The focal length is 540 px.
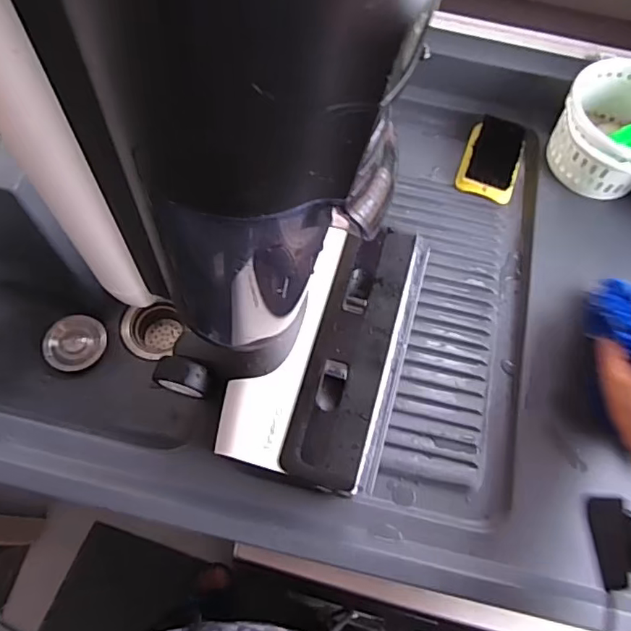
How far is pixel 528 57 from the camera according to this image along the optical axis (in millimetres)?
677

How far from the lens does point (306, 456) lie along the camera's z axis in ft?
1.49

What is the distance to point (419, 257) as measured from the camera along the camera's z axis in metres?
0.55

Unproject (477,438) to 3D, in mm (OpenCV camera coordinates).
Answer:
(162, 123, 539)

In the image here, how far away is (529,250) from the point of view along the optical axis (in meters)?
0.63

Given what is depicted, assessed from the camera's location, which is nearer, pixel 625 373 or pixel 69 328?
pixel 625 373

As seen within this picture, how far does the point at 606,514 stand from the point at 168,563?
1041 mm

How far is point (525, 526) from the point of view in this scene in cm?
49.3

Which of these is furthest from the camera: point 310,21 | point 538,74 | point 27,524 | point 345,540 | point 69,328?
point 27,524

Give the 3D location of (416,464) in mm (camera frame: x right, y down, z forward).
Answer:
(99, 145, 525)

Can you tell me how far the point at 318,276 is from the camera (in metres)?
0.52

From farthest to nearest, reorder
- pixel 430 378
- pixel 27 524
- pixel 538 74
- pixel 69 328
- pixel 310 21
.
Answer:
pixel 27 524 → pixel 69 328 → pixel 538 74 → pixel 430 378 → pixel 310 21

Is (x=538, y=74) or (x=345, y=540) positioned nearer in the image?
(x=345, y=540)

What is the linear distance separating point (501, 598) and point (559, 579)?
5.1cm

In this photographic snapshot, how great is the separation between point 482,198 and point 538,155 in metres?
0.10

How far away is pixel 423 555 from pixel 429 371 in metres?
0.17

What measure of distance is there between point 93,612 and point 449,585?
3.445 feet

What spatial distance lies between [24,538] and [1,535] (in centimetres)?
7.2

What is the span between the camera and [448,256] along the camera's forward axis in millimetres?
627

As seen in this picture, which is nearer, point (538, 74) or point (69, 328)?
point (538, 74)

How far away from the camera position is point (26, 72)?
0.20m

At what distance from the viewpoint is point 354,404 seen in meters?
0.47

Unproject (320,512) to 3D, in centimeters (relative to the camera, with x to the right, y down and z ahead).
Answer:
(0.4, 17.9, 48.9)
